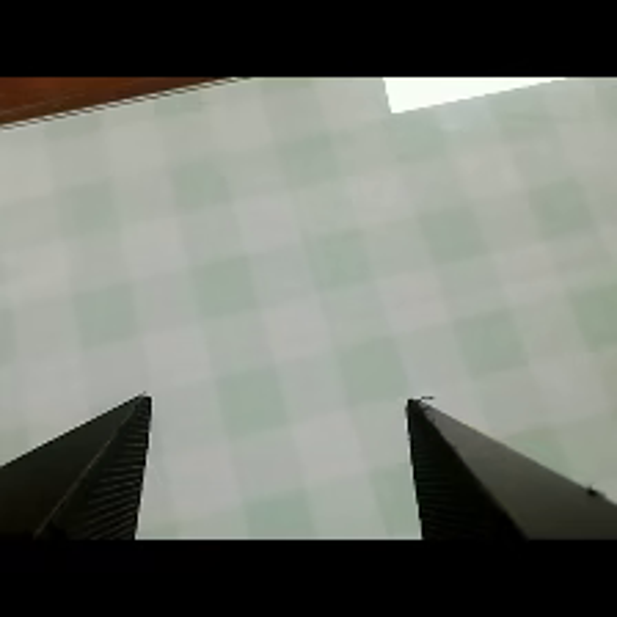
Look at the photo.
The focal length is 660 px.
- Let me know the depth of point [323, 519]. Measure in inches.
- 15.2 inches.
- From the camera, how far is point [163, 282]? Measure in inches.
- 17.0 inches.
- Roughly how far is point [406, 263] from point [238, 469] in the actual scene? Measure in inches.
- 6.7 inches.
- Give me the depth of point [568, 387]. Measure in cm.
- 41.0 centimetres.
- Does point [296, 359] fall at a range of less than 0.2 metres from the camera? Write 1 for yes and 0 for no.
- 0
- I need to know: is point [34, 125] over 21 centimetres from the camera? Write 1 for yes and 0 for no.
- 1
